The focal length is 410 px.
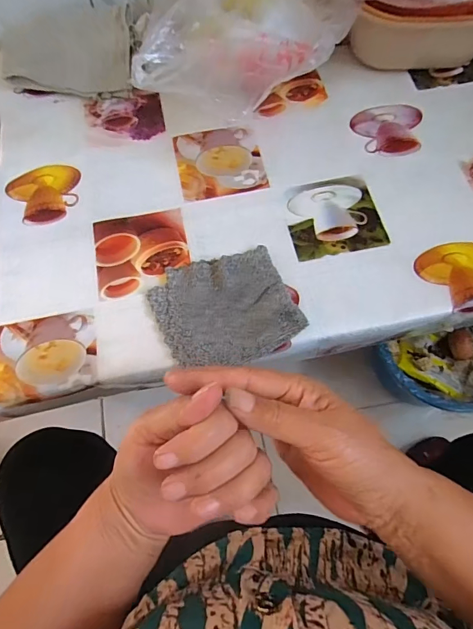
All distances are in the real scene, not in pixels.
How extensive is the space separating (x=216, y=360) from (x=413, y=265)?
8.73 inches

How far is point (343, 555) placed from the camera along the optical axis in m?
0.351

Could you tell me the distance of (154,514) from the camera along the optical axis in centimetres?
26.5

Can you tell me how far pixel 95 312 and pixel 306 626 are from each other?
12.28 inches

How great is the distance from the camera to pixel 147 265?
1.408 ft

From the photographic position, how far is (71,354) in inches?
15.40

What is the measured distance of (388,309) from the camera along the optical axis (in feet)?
1.312

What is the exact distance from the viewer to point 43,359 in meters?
0.390

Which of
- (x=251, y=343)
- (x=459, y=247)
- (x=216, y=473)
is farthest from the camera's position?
(x=459, y=247)

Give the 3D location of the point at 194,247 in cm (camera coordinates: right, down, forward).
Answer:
(-4.5, -7.1, 43.5)

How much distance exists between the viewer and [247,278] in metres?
0.404

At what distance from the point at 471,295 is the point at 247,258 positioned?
0.219 m

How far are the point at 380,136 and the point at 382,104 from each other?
0.053m

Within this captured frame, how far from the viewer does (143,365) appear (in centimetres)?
38.7

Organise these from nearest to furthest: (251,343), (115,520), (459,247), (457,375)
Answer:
(115,520) < (251,343) < (459,247) < (457,375)

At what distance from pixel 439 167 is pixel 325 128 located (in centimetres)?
13.8

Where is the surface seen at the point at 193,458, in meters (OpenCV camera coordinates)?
(-0.025, 0.082, 0.233)

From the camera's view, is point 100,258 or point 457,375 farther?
point 457,375

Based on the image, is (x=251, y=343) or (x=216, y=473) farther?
(x=251, y=343)

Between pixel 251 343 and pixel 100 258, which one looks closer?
pixel 251 343

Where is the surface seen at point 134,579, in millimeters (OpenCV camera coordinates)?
(-70, 181, 281)

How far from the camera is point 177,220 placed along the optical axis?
0.452 meters

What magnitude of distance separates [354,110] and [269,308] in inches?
11.66
